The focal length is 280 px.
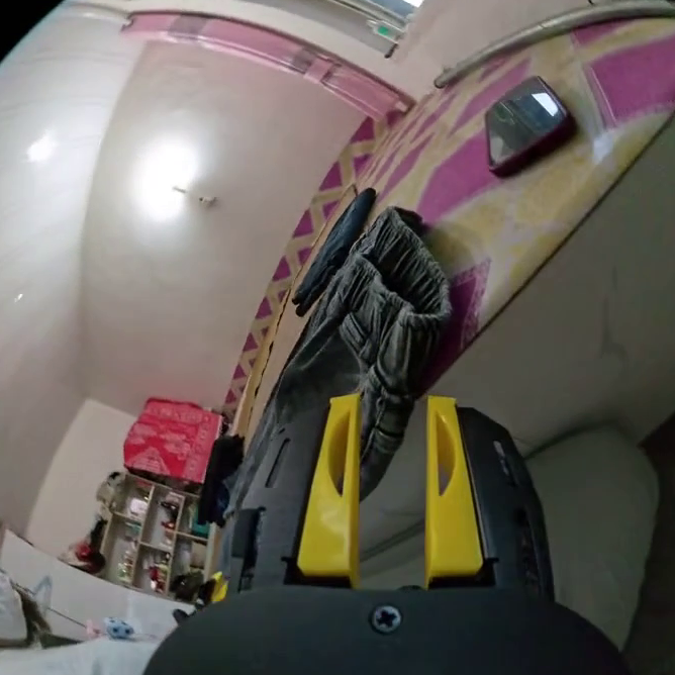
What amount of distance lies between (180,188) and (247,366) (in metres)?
1.865

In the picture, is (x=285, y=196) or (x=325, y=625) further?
(x=285, y=196)

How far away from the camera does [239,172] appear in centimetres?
204.2

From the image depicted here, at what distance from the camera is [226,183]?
209.2cm

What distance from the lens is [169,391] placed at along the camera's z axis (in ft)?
10.837

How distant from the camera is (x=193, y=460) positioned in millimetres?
2924

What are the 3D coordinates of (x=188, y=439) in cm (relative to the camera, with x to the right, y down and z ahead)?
(-185.4, 112.0, 308.2)

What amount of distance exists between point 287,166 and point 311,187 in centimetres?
25.3

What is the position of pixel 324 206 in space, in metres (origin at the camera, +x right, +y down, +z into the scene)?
(-0.126, -1.025, 2.155)

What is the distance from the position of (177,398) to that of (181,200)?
236.1 centimetres

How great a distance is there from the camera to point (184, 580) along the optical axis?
74.36 inches

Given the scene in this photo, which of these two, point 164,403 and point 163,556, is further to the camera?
point 164,403

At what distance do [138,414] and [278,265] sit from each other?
2.895 m

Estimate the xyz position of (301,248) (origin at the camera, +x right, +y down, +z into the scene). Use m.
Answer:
(-0.308, -0.740, 2.338)

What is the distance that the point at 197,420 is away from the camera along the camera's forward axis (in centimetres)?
328.7

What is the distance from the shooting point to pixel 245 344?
9.493ft

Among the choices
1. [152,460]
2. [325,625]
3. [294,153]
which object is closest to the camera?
[325,625]

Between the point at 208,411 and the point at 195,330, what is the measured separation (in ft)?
3.846

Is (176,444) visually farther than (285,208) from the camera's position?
Yes

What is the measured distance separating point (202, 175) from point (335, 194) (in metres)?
1.105

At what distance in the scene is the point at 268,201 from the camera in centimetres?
216.3

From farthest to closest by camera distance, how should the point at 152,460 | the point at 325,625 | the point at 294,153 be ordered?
1. the point at 152,460
2. the point at 294,153
3. the point at 325,625

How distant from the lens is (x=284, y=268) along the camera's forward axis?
8.001 ft
